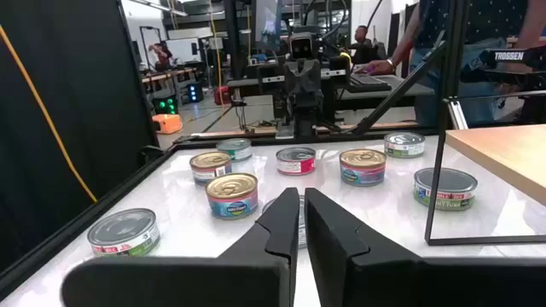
How wide should I open the fingers to get around the red-labelled can at [294, 157]?
Answer:
75 millimetres
What distance separates the red-labelled can at [294, 157] from the camera?
Answer:
571 millimetres
Farther one, the silver-lidded can at [124, 234] or the silver-lidded tin at [404, 143]?
Answer:
The silver-lidded tin
How far are the silver-lidded can at [124, 234] and the silver-lidded tin at [404, 143] from each other?
Answer:
552 millimetres
